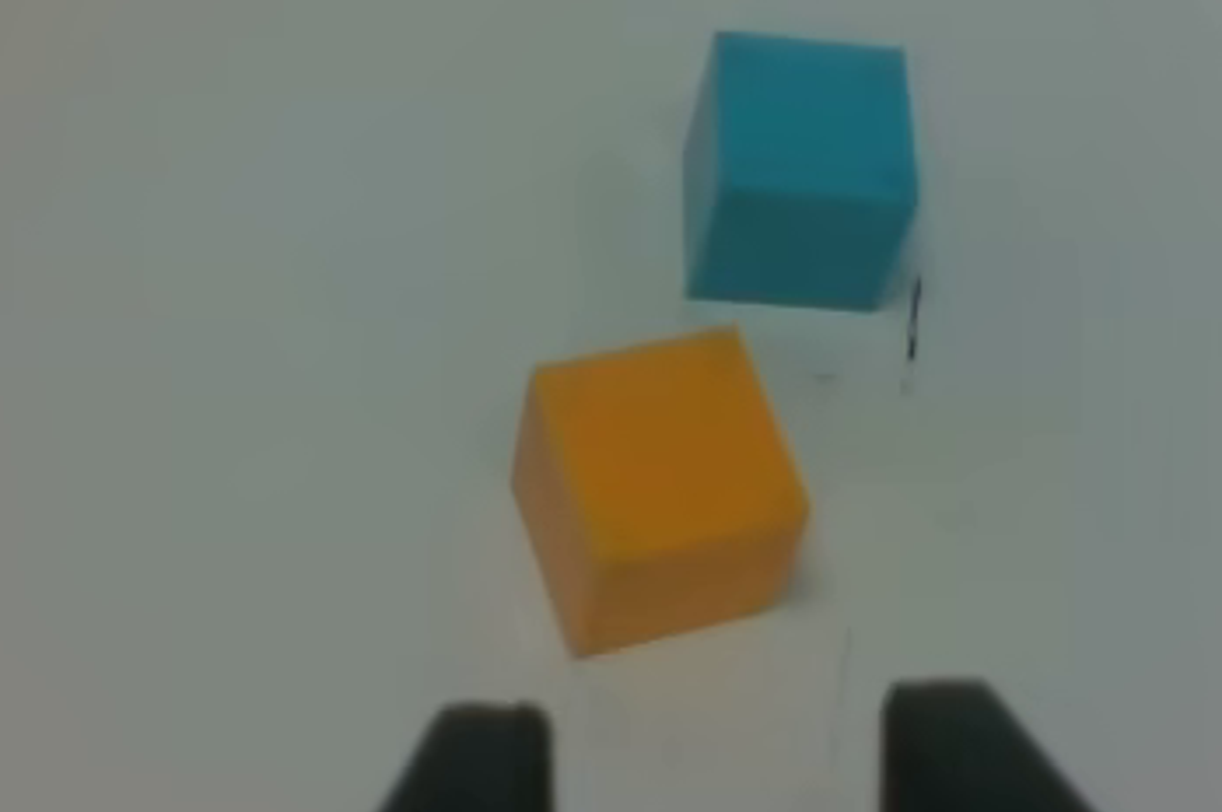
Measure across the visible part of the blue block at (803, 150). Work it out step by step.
Actual size ≈ 5.6 cm
Edges: (790, 307), (813, 38)
Apparent size = √((813 - 790)² + (307 - 38)²) = 270 px
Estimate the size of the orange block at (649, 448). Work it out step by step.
Actual size ≈ 5.3 cm
Edges: (624, 351), (696, 628)
Apparent size = √((696 - 624)² + (628 - 351)²) = 286 px
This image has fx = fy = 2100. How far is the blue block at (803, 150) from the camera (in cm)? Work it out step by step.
Depth = focal length × actual size / apparent size = 2100 × 5.6 / 270 = 43.6 cm
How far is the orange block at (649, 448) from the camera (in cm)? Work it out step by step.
Depth = focal length × actual size / apparent size = 2100 × 5.3 / 286 = 38.9 cm
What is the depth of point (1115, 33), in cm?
50.9
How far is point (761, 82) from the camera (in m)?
0.426
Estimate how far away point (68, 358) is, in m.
0.414
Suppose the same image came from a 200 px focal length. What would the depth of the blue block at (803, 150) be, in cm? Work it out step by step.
Depth = focal length × actual size / apparent size = 200 × 5.6 / 270 = 4.1 cm
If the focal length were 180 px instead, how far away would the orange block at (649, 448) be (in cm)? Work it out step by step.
Depth = focal length × actual size / apparent size = 180 × 5.3 / 286 = 3.3 cm
